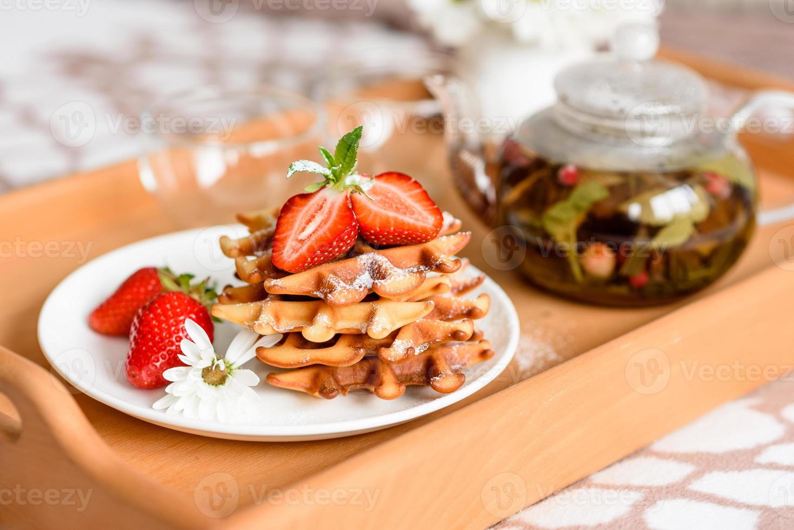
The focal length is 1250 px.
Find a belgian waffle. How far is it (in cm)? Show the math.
Pixel: (390, 373)
Edges: (268, 382), (491, 356)
Size in the image = √((491 - 268)² + (382 - 356)²) = 225 px
True size ≈ 9.2 cm
Distance = focal length × true size / size in the image = 1250 × 9.2 / 225 = 51.1 cm
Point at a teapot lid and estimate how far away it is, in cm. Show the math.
Pixel: (626, 110)
Edges: (522, 125), (707, 102)
Size in the image = √((707 - 522)² + (125 - 102)²) = 186 px
True size ≈ 8.8 cm
Distance = focal length × true size / size in the image = 1250 × 8.8 / 186 = 59.1 cm
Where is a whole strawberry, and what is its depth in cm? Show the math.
Pixel: (165, 332)
Edges: (130, 382), (203, 282)
Size in the image = √((203 - 130)² + (382 - 282)²) = 124 px
True size ≈ 5.1 cm
Distance = focal length × true size / size in the image = 1250 × 5.1 / 124 = 51.4 cm
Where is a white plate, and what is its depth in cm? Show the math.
Pixel: (280, 404)
Edges: (42, 320), (490, 380)
Size in the image = √((490 - 42)² + (380 - 320)²) = 452 px
True size ≈ 19.0 cm
Distance = focal length × true size / size in the image = 1250 × 19.0 / 452 = 52.5 cm
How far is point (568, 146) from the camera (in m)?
0.595
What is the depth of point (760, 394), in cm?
60.5
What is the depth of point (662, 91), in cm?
58.9
